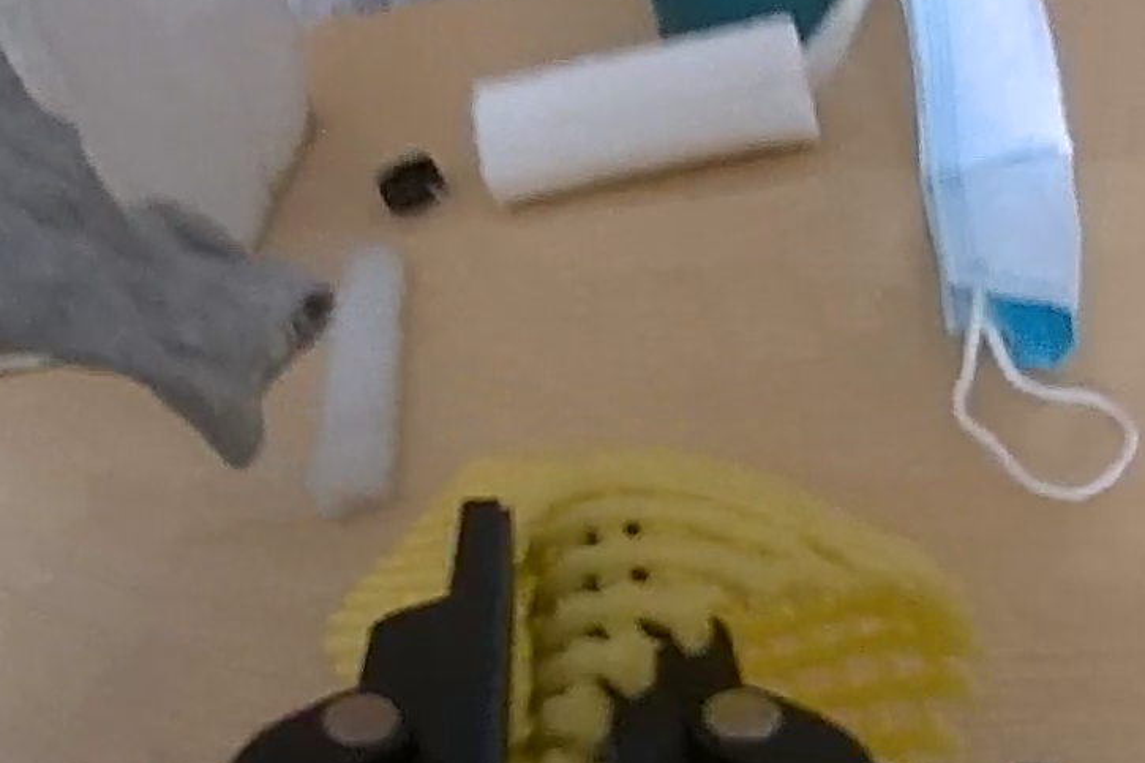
To slide the blue face mask toward the white roll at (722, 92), which way do I push it, left or right, from the camera's view?
[A] right
[B] left

B

Suppose a robot labels objects in order along a horizontal pass, and the blue face mask gets an earlier label than the white roll. Did it start at the right or left?
[A] left
[B] right

B

